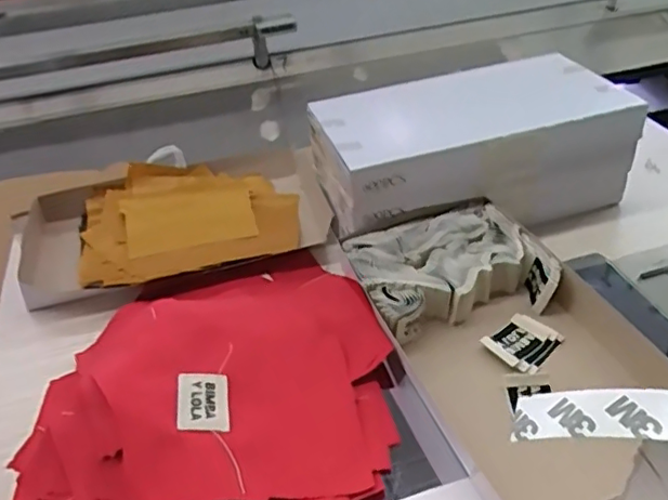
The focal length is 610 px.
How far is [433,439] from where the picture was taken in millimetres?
480

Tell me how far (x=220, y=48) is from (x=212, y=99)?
3.77 inches

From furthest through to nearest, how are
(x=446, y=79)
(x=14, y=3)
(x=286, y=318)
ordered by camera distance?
(x=14, y=3)
(x=446, y=79)
(x=286, y=318)

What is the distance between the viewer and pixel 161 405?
420 millimetres

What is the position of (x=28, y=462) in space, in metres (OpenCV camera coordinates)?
(-0.231, 0.161, 0.467)

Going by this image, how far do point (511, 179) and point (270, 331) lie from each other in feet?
0.908

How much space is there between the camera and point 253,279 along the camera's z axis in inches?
24.21

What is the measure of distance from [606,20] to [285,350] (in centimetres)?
117.4

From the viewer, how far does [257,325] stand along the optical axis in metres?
0.523

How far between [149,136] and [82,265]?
18.35 inches

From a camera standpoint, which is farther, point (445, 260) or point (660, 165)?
point (660, 165)

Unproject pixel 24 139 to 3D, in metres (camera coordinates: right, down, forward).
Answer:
(-0.503, -0.180, 0.989)

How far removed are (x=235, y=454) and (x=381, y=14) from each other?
107.2cm

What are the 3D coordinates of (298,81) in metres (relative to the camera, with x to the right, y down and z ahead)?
(-0.068, -0.320, 1.159)

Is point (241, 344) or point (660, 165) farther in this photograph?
point (660, 165)

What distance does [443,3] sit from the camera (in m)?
1.465

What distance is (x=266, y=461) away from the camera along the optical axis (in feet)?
1.343

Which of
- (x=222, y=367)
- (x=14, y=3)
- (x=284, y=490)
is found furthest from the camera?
(x=14, y=3)

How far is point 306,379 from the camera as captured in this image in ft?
1.559

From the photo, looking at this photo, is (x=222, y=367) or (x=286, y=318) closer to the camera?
(x=222, y=367)

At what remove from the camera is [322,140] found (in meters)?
0.654

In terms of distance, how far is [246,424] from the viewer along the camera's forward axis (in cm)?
42.7

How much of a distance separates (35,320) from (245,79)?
0.709 metres
